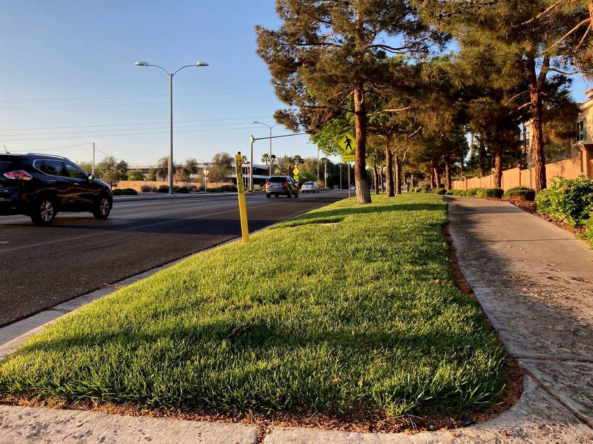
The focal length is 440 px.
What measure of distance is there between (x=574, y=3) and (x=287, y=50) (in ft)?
31.3

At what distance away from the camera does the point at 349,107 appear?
78.6 feet

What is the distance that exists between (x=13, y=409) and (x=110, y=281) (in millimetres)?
3395

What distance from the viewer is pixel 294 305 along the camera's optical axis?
12.4 feet

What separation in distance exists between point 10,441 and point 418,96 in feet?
52.6

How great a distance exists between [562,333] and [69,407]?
3580mm

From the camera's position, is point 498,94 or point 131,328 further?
point 498,94

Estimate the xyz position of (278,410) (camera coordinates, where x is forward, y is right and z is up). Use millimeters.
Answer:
(2368, -96, -1027)

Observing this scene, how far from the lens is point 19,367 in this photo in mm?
2803

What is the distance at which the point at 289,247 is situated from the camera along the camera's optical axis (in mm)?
6743

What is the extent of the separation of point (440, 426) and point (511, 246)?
6.21 meters

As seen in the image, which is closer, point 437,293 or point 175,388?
point 175,388

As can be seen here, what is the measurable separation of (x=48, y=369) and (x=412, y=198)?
20075mm

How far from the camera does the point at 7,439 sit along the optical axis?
2202mm

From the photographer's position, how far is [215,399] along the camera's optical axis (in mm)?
2428

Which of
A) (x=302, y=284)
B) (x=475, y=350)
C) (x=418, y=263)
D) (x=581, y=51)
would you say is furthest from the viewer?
(x=581, y=51)

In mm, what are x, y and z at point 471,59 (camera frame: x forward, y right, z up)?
(15152, 6071, 5674)

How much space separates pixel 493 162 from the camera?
4273cm

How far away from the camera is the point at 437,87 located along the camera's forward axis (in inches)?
620

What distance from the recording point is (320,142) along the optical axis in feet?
104

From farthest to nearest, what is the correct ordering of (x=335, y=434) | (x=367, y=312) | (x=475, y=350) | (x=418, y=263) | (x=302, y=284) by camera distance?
(x=418, y=263) → (x=302, y=284) → (x=367, y=312) → (x=475, y=350) → (x=335, y=434)

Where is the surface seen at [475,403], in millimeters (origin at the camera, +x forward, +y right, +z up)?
(2398, 985, -999)

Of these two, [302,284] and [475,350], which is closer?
[475,350]
